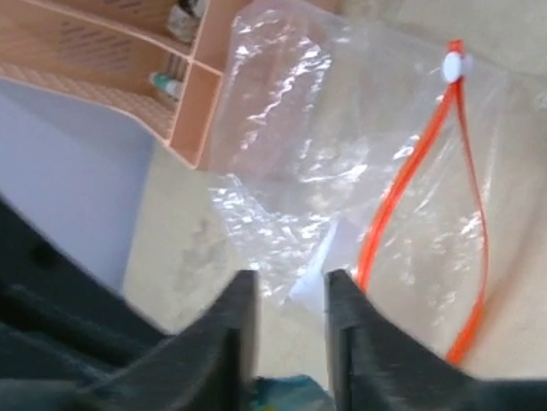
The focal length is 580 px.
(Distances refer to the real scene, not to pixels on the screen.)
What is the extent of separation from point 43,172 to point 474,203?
1.893 feet

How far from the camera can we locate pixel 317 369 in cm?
47.3

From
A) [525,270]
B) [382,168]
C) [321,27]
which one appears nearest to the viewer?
[525,270]

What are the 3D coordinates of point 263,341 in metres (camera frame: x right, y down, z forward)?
(-0.009, 0.127, 0.538)

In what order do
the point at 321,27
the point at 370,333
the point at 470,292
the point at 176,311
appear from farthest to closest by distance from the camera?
the point at 176,311
the point at 321,27
the point at 470,292
the point at 370,333

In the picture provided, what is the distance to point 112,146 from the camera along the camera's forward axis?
78.9 cm

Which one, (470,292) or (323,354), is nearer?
(470,292)

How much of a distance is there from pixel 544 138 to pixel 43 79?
0.532 m

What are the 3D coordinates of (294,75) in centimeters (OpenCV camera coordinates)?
(1.5, -9.3, 41.4)

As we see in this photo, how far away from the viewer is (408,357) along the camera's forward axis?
3.45 inches

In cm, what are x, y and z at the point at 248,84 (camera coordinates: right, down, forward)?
(-1.8, -8.9, 42.8)

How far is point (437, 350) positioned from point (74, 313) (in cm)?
28.9

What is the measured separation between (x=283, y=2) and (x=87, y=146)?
0.454m

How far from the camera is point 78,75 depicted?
0.719 metres

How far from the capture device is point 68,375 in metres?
0.138

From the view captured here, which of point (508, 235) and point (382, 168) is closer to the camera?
point (508, 235)

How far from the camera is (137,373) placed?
0.273 ft

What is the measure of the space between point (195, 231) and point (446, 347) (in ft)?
1.195

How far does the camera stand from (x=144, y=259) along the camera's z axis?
2.550 ft

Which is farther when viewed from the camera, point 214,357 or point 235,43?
point 235,43

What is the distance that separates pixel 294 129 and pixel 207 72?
0.380ft

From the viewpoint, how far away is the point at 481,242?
0.360 meters

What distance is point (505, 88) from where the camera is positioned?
0.358 meters
